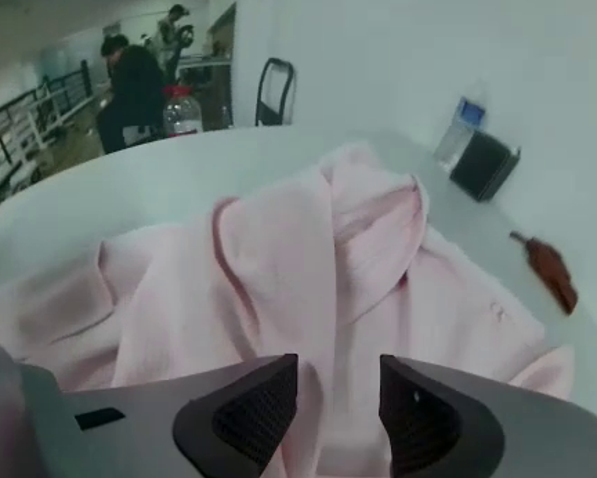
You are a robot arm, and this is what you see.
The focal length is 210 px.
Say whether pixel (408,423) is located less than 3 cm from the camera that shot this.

No

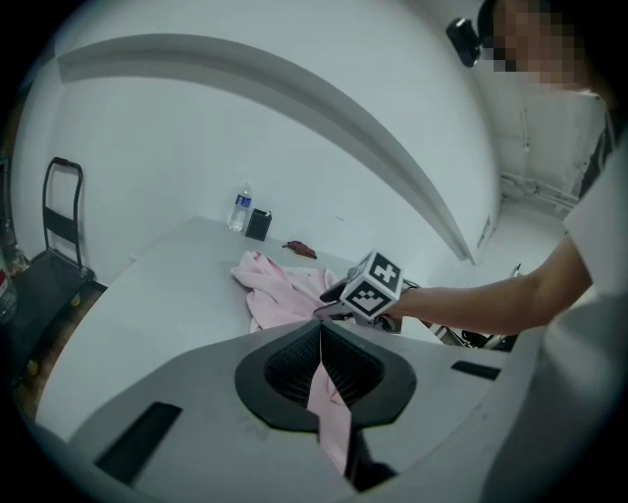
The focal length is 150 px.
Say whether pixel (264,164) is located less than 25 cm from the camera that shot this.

No

